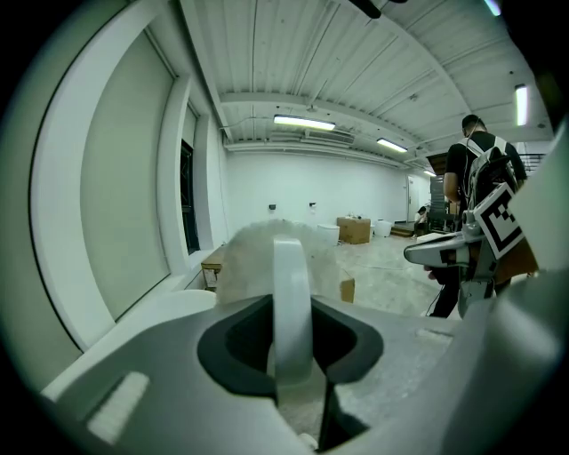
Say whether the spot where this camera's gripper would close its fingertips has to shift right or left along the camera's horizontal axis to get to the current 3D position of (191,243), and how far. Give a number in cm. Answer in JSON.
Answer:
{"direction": "left", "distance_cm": 140.2}

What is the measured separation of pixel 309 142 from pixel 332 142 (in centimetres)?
57.7

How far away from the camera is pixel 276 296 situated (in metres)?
0.089

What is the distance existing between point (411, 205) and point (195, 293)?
22.876 ft

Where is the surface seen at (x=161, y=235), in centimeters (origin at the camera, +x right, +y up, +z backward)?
(-111.7, -4.7, -94.8)

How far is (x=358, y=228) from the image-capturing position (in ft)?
10.158

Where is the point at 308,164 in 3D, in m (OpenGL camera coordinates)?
(0.598, 1.767, -3.369)

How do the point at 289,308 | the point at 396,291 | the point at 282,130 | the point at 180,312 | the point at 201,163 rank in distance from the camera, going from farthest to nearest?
the point at 282,130 > the point at 201,163 > the point at 396,291 > the point at 180,312 > the point at 289,308

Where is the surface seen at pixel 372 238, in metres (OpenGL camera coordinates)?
(2.539, -0.236, -3.614)

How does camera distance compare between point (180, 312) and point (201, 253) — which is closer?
point (180, 312)

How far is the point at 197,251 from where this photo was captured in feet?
5.557

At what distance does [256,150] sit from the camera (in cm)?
300.2

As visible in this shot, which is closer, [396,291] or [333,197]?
[396,291]

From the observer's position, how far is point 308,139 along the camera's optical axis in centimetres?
271.0

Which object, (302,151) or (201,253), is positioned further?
(302,151)

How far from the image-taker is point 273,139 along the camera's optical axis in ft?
9.020

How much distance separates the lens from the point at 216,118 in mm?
1860

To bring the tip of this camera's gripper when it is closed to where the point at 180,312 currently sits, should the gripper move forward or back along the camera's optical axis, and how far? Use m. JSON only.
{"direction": "forward", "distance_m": 0.476}

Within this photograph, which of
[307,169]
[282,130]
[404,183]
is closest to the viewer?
[282,130]

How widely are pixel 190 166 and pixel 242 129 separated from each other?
5.335 ft

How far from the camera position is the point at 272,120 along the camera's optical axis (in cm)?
227.4

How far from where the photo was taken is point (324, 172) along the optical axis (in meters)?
3.488

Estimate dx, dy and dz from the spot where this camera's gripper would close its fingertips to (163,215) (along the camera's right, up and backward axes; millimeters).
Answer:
(-1089, 187, -825)

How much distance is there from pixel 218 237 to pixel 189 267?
0.980 metres

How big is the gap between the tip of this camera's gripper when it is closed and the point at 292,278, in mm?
24

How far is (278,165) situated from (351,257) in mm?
2722

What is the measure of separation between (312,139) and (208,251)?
308.9cm
